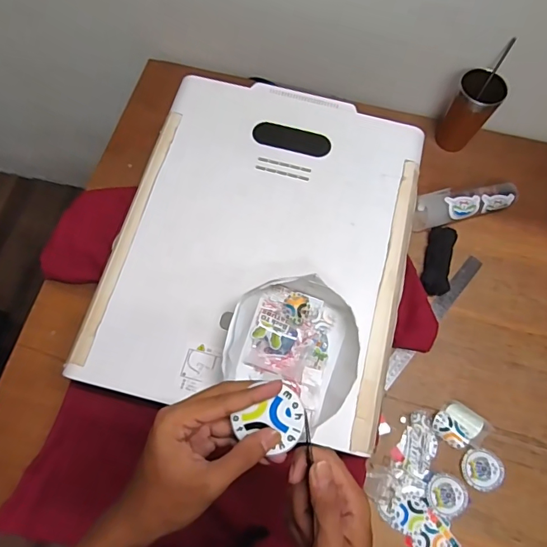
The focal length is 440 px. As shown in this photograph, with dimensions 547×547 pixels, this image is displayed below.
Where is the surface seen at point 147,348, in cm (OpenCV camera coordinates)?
(-16.3, 9.8, 57.2)

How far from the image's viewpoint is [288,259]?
620 mm

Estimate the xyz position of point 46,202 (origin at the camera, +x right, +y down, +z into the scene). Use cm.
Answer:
(-89.7, -28.1, 174.0)

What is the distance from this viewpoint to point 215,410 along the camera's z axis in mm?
347

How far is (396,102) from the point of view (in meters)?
0.92

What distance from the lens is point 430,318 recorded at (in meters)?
0.75

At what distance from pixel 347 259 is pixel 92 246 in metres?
0.46

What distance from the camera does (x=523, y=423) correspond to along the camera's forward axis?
71.7 centimetres

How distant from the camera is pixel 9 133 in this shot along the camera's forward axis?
1764 millimetres

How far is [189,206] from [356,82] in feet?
1.73

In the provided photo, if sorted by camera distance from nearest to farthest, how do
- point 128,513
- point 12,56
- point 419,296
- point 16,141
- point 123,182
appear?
1. point 128,513
2. point 419,296
3. point 123,182
4. point 12,56
5. point 16,141

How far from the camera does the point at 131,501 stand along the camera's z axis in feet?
1.09

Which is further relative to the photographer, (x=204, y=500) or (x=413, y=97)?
(x=413, y=97)

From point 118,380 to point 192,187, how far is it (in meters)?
0.29

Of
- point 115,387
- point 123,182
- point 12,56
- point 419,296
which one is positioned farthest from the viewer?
point 12,56

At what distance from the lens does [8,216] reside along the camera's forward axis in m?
1.72

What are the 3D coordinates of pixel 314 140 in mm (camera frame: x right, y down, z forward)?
(63, -208, 687)

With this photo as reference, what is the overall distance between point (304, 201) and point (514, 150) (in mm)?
543

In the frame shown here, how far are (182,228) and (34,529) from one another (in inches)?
18.57

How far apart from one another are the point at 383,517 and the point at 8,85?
5.973 feet

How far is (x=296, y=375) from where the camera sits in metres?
0.55

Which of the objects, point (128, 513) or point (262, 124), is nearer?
point (128, 513)
